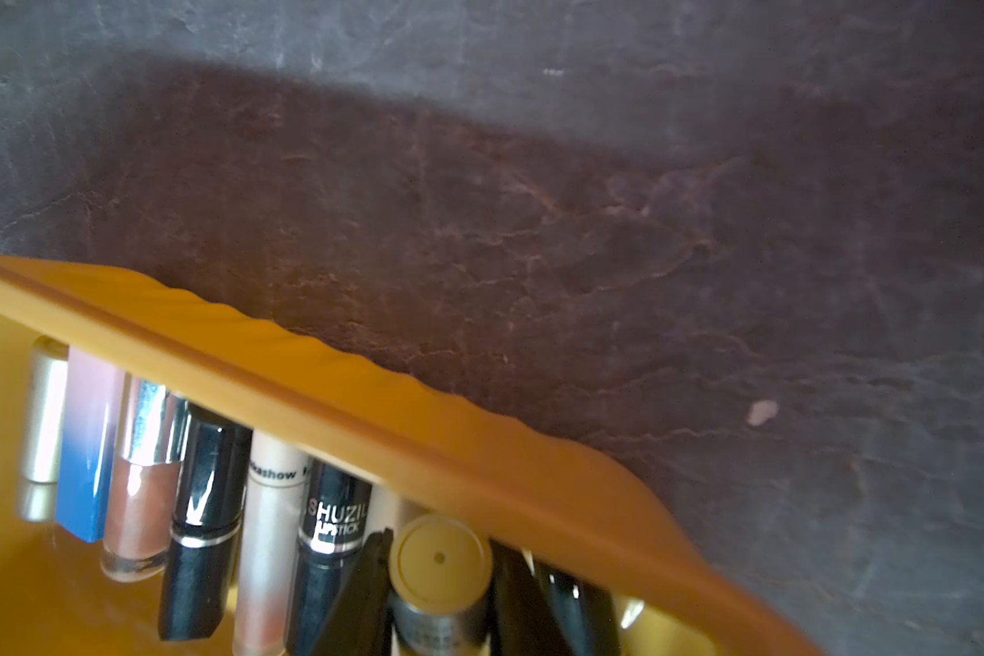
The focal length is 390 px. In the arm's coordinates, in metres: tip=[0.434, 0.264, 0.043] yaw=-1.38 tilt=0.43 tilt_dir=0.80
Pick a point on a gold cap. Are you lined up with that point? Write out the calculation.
Gold cap: at (439, 559)
Where the gripper would land: (440, 556)
Error right in the image ≈ 0.004 m
Error up in the image ≈ 0.012 m
Image right, in the arm's axes = (cos(yaw), sin(yaw)) = (cos(-1.38), sin(-1.38)) = (0.190, -0.982)
Image up, in the arm's axes = (-sin(yaw), cos(yaw)) = (0.982, 0.190)
Move = error right · image right + error up · image up = 0.004 · (0.190, -0.982) + 0.012 · (0.982, 0.190) = (0.013, -0.002) m
New position = tip + move = (0.434, 0.264) + (0.013, -0.002) = (0.447, 0.262) m
Distance to move = √(0.013² + (-0.002)²) = 0.013 m
Lined up (within 0.02 m)? 0.013 < 0.02, so yes
